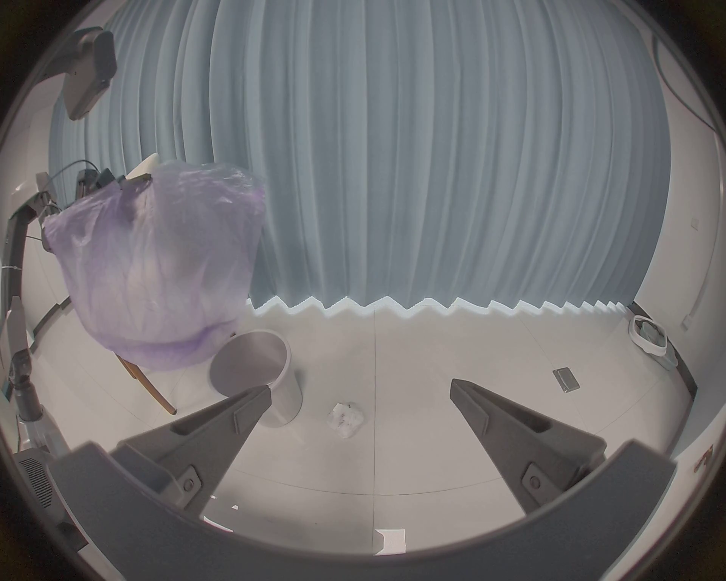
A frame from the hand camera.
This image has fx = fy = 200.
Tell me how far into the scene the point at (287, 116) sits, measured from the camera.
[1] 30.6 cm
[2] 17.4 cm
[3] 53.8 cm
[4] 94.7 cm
3
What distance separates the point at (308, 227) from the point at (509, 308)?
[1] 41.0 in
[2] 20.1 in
1
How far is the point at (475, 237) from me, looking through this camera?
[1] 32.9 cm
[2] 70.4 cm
2
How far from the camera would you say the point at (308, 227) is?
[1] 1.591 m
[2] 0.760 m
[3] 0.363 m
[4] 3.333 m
2
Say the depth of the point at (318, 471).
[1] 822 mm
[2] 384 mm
2
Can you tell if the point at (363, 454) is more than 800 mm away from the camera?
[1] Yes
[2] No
2
